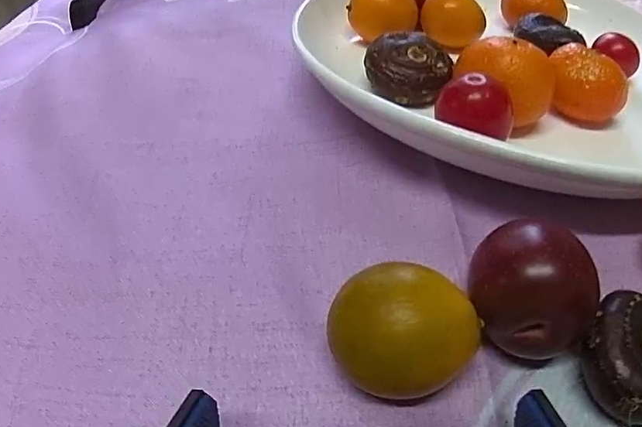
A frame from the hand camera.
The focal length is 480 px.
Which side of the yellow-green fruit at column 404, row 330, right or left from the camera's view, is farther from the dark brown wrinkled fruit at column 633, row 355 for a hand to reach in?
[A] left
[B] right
[A] left
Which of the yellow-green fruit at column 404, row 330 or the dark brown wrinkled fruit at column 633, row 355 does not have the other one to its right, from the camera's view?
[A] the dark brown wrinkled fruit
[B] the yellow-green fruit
[A] the dark brown wrinkled fruit
